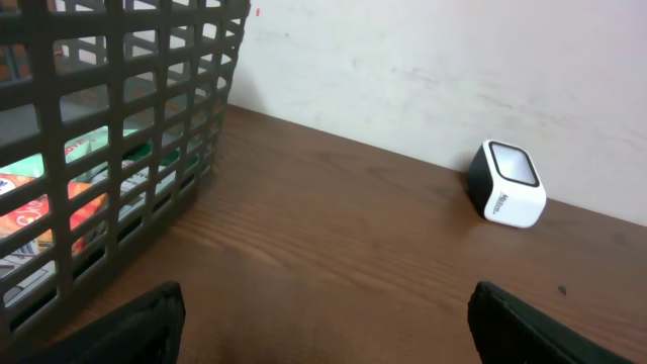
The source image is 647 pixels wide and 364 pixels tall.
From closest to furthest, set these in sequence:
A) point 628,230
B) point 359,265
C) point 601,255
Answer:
point 359,265 → point 601,255 → point 628,230

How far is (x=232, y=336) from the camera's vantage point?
0.250 m

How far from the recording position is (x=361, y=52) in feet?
1.813

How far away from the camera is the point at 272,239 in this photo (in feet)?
1.142

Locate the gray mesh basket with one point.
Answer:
[132,101]

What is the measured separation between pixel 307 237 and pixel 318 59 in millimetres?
342

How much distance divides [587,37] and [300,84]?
1.504ft

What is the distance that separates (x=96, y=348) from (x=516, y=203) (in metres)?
0.532

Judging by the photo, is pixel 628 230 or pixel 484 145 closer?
pixel 484 145

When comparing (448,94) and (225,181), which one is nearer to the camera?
(225,181)

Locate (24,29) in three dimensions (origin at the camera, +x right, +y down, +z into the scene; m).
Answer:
(-0.106, -0.054, 0.115)

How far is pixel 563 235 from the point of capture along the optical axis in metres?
0.518

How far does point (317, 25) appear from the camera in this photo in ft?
1.786

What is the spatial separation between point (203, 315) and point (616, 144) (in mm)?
697

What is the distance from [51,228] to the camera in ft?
0.558

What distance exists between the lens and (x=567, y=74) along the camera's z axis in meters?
0.522

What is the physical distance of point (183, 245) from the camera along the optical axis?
31.1 centimetres

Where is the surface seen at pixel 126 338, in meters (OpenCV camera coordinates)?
(-0.042, 0.033, 0.069)
